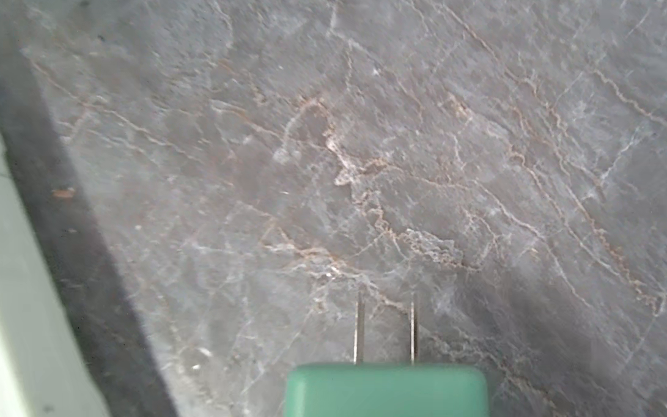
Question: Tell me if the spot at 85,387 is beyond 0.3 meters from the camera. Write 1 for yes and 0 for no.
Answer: 0

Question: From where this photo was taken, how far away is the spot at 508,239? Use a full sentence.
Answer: The distance between the lens and the spot at 508,239 is 0.129 meters.

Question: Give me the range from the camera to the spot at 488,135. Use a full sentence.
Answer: Relative to the camera, the spot at 488,135 sits at a depth of 0.142 meters.

